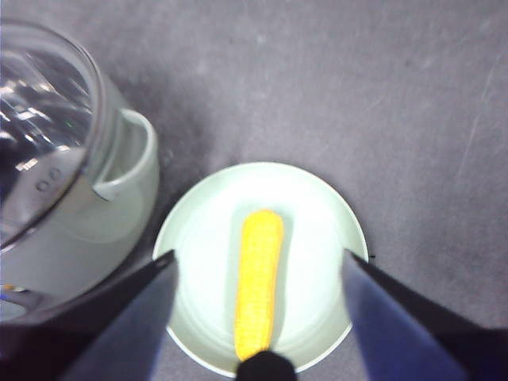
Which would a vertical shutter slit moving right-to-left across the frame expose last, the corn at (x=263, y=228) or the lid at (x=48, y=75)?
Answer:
the lid
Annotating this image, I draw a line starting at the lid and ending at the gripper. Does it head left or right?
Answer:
right
